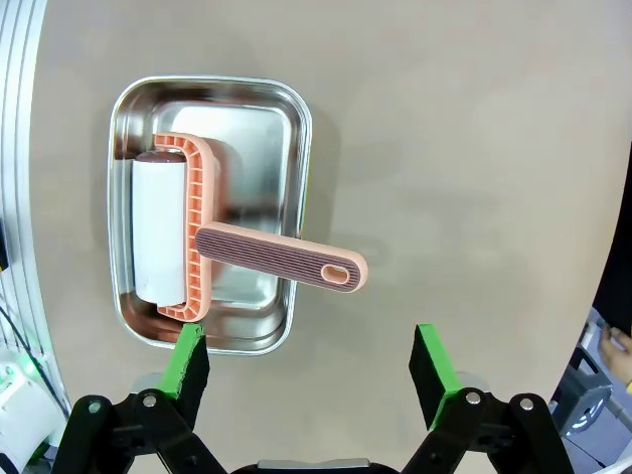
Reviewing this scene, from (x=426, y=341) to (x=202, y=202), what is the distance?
6.37 inches

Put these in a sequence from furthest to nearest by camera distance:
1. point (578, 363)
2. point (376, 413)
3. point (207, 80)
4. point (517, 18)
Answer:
point (578, 363)
point (376, 413)
point (517, 18)
point (207, 80)

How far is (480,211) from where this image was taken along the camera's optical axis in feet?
0.951

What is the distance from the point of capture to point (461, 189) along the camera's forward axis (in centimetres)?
28.3

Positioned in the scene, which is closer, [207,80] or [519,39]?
[207,80]

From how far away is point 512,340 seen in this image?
0.331m

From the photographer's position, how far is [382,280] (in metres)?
0.299

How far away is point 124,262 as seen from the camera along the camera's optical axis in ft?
0.756

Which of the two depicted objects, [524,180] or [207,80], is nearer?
[207,80]

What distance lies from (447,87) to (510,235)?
0.143 metres

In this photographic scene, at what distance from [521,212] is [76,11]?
16.78 inches

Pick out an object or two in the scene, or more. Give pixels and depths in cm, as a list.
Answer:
- lint roller (178, 234): 23.2 cm

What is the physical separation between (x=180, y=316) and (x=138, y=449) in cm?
17.4

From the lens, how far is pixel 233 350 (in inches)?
9.62

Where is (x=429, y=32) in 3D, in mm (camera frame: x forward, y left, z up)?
(247, -89, 161)

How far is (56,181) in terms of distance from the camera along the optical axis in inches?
9.99

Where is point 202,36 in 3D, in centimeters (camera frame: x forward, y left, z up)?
(23.6, 8.4, 15.0)

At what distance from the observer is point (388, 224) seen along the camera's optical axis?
0.287 metres
